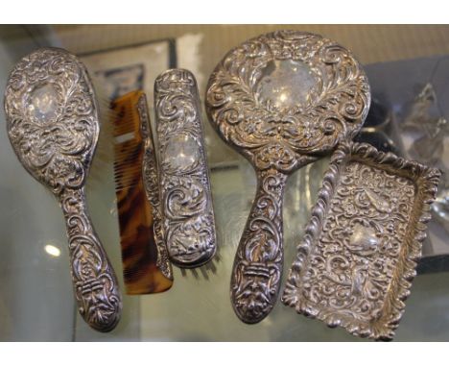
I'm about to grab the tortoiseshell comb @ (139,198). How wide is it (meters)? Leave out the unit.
0.035
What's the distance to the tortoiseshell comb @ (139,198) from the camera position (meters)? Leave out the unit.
0.663
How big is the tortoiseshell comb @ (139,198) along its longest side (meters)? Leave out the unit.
0.170
